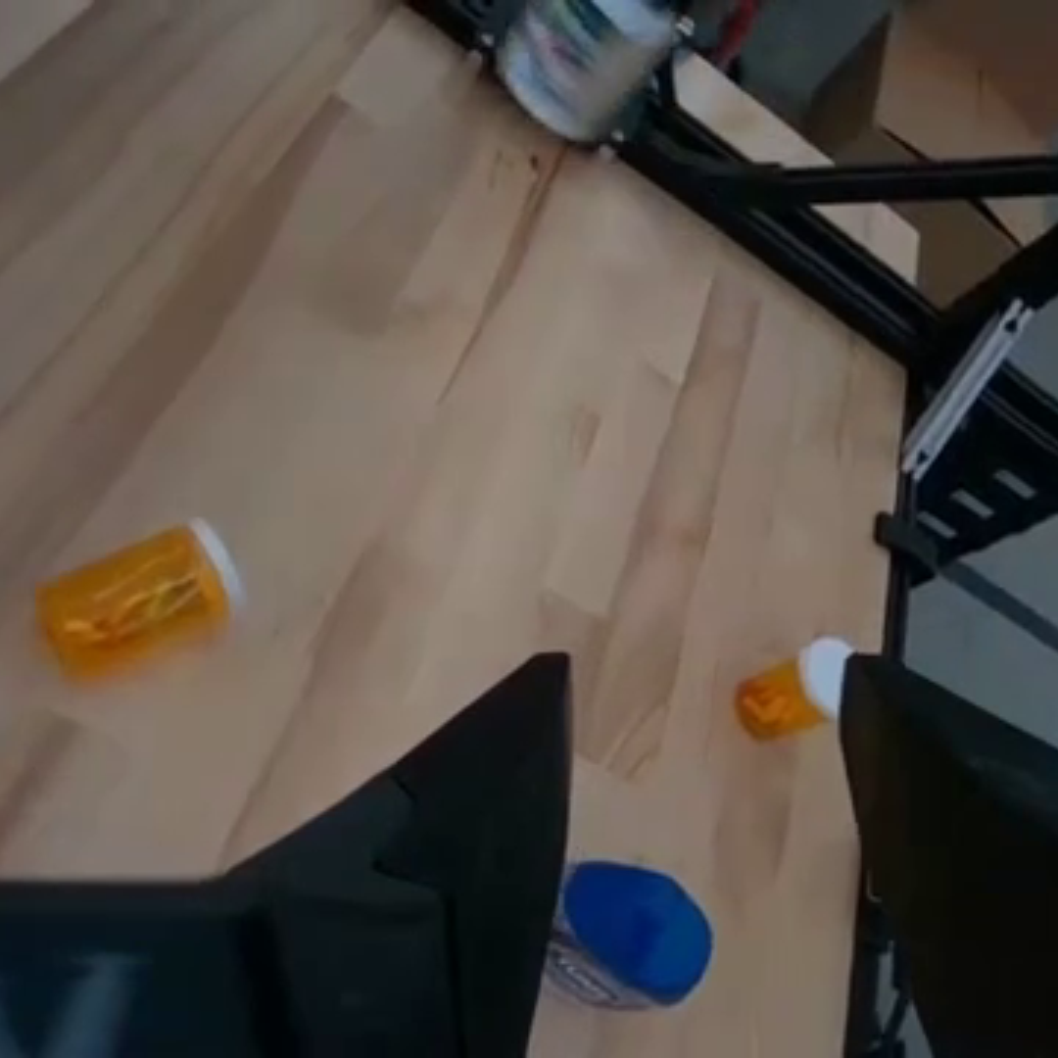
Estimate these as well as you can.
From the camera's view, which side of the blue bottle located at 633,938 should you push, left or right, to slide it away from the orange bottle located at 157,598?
Left.
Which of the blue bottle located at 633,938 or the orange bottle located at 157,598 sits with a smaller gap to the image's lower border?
The blue bottle.
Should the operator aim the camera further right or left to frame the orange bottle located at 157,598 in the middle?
Left.
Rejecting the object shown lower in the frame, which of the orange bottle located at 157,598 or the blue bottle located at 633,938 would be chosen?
The orange bottle.
